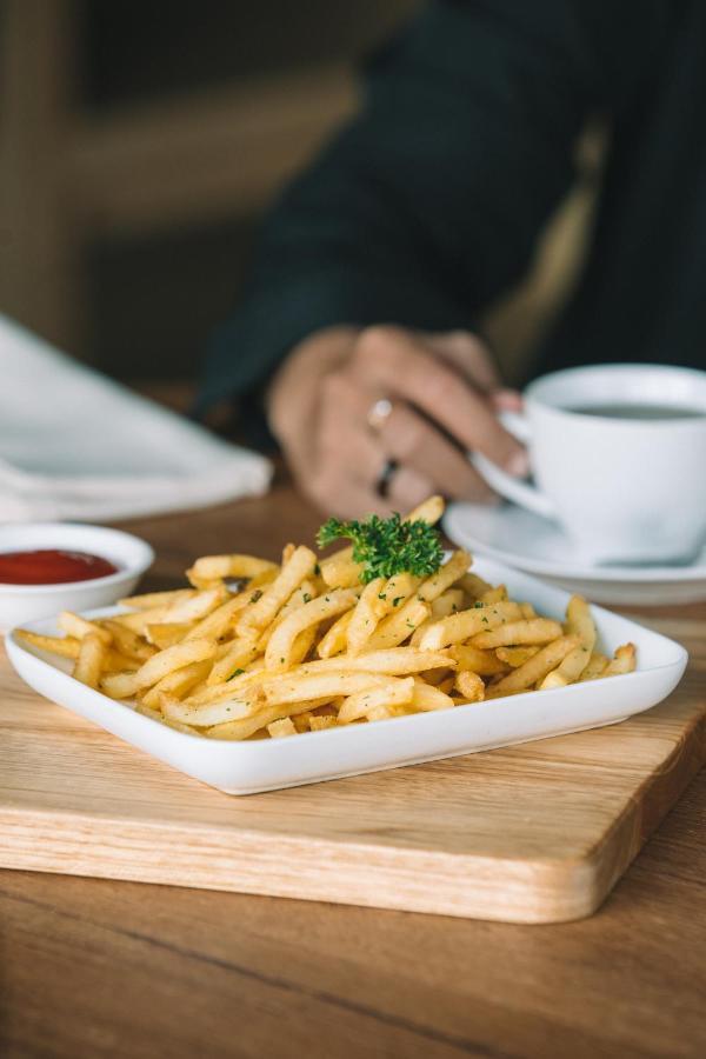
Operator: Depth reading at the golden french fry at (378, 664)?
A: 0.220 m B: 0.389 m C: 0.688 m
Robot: C: 0.688 m
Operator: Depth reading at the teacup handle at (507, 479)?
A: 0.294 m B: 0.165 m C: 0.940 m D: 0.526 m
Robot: C: 0.940 m
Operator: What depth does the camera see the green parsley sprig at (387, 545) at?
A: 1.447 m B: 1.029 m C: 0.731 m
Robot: C: 0.731 m
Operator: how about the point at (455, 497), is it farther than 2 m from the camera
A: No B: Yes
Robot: A: No
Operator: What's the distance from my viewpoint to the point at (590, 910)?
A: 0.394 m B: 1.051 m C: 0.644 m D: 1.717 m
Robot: C: 0.644 m
